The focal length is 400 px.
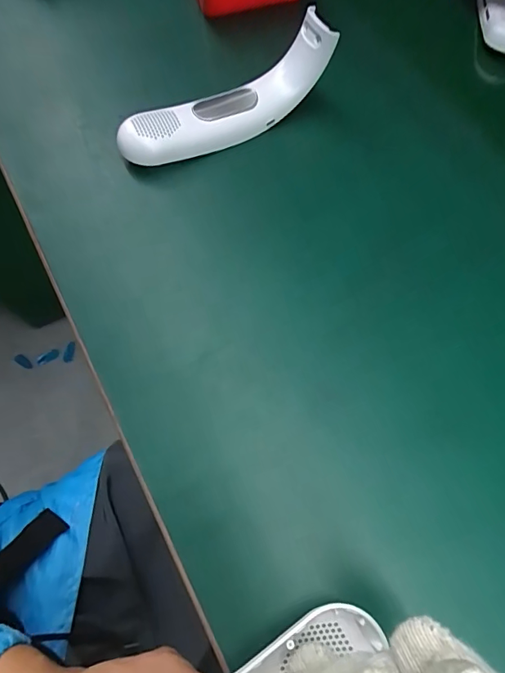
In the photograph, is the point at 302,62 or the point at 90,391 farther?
the point at 90,391

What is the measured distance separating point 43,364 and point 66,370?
0.203ft

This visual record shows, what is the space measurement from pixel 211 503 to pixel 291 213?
1.645ft

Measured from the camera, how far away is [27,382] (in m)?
1.15

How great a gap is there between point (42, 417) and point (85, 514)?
885mm

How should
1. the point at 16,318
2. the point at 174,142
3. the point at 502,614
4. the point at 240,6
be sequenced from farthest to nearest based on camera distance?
the point at 16,318, the point at 502,614, the point at 240,6, the point at 174,142

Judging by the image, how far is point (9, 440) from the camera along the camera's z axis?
1.21m

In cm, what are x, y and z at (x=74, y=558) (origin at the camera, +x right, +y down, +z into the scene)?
(-17.1, 21.4, 38.8)

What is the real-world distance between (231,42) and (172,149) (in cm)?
22.3

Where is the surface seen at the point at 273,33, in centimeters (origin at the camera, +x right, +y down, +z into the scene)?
(2.7, -37.1, 50.0)

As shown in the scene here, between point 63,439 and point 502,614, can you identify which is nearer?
point 502,614

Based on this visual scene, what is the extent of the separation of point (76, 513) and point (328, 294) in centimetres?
40.0

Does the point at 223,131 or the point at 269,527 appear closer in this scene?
the point at 223,131

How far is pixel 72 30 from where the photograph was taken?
0.44 meters

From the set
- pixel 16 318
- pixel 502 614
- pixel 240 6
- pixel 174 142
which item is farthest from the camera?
pixel 16 318

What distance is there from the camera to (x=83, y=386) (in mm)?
1142

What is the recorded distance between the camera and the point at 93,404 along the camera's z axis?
3.815 ft

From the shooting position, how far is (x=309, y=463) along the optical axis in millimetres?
684

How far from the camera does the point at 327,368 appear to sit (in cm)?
61.4

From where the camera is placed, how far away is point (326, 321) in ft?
1.92

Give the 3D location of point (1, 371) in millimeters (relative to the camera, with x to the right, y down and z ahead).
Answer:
(-718, 100, 1166)

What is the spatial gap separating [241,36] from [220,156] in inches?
8.27

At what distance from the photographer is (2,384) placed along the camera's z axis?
117.5 cm
